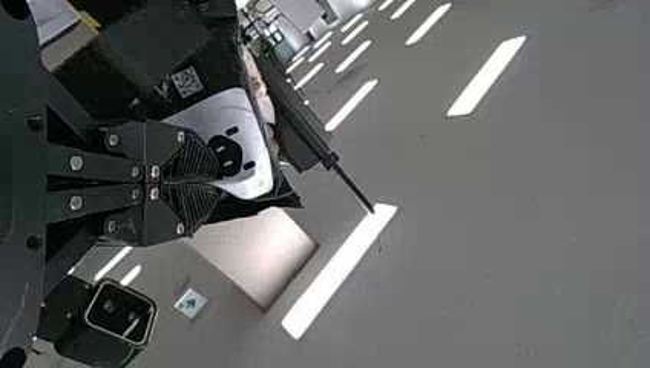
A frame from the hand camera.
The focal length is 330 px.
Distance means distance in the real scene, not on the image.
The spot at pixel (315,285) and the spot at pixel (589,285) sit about 1.71 metres from each other.
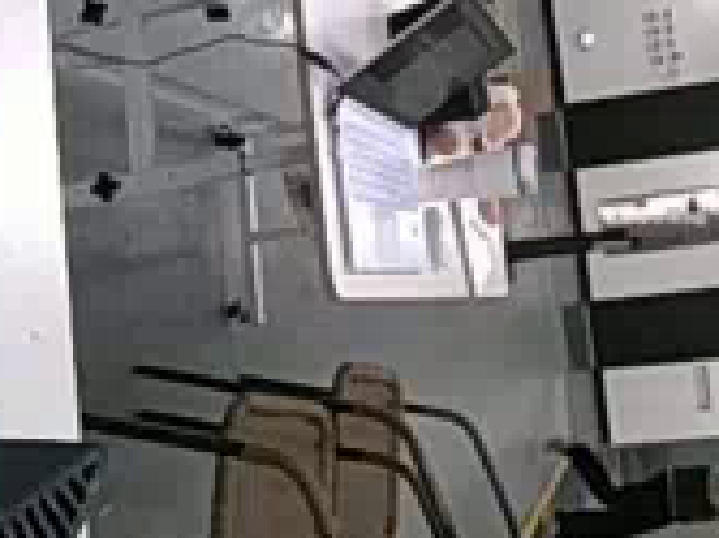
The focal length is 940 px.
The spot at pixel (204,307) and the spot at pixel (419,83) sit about 1.12 metres from each other.
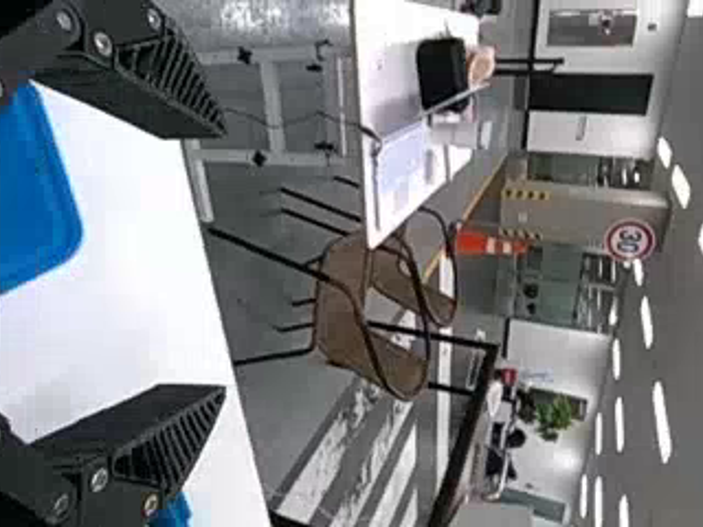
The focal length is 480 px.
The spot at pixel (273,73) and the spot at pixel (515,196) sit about 7.45 metres from each other.
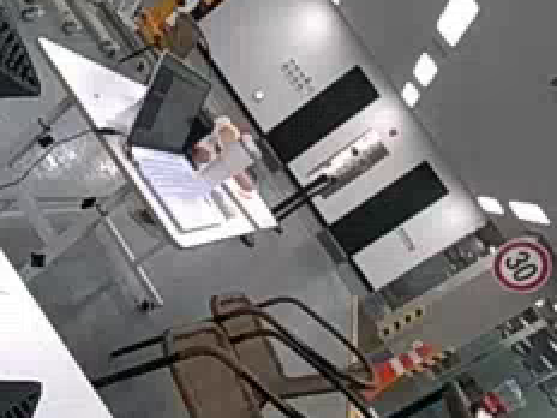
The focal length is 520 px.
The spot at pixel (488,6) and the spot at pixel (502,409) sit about 3.72 metres from each other.
